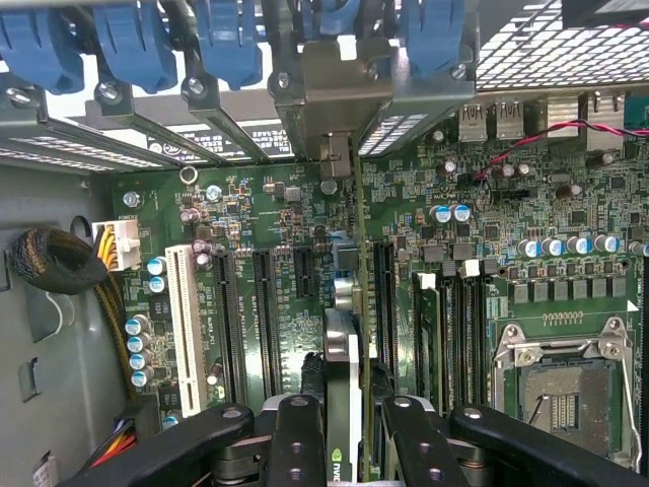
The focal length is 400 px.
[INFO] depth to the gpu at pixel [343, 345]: 13 centimetres
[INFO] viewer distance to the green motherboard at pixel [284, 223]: 20 centimetres
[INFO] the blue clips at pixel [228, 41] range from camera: 8 centimetres
